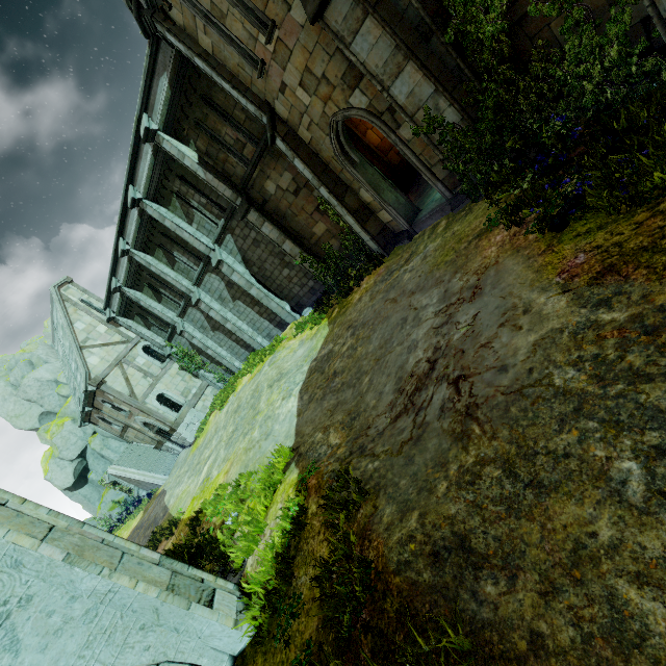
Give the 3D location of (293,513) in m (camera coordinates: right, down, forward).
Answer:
(-0.62, 2.88, 5.32)

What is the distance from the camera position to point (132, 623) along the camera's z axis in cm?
409

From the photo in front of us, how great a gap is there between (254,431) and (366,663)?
27.3 feet

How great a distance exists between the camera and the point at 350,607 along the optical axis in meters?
3.35

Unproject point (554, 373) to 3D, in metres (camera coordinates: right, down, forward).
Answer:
(2.37, 0.43, 3.57)

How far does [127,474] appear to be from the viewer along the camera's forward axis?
25391 millimetres

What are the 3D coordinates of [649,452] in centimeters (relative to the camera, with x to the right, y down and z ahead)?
(240, 90, 252)

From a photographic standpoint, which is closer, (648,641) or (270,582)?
(648,641)

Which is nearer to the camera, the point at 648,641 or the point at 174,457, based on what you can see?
the point at 648,641

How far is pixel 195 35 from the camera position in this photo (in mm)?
9312

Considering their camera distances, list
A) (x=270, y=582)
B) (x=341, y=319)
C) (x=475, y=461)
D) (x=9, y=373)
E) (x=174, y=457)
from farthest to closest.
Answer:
(x=9, y=373), (x=174, y=457), (x=341, y=319), (x=270, y=582), (x=475, y=461)

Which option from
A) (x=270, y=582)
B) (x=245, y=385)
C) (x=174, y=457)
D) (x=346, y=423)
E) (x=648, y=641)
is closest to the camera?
(x=648, y=641)

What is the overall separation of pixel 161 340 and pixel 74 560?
22.4m

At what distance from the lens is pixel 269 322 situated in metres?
19.0

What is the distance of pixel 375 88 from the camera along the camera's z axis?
799 cm

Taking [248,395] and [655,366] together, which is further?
[248,395]

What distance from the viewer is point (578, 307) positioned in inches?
150

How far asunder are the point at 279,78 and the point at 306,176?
2.85 metres

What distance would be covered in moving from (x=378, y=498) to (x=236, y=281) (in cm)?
1468

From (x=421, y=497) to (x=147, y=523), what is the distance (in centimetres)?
2197

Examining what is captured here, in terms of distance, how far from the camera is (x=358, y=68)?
7.83 m

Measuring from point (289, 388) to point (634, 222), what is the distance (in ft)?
28.8

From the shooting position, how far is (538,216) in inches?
213
